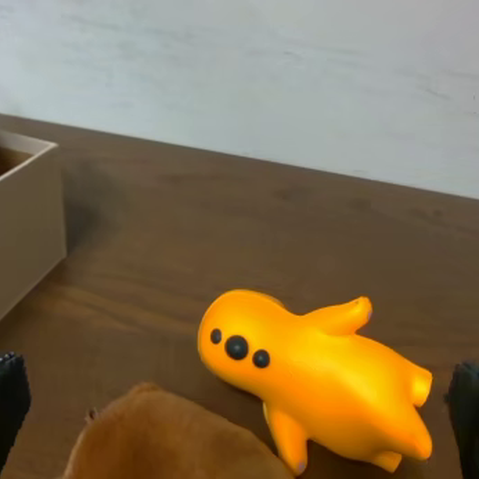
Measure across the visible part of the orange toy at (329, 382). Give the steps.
Physical size ≈ 11.5 cm
Edge pixels: (229, 382), (431, 382)
Size in pixels = 431 - 229 = 202 px
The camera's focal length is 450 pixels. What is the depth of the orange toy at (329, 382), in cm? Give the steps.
Depth = focal length × physical size / size in pixels = 450 × 11.5 / 202 = 25.6 cm
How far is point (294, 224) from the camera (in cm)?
48.5
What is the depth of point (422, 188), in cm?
61.1
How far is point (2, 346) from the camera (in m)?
0.302
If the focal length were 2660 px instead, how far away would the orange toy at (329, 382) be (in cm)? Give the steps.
Depth = focal length × physical size / size in pixels = 2660 × 11.5 / 202 = 151.4 cm
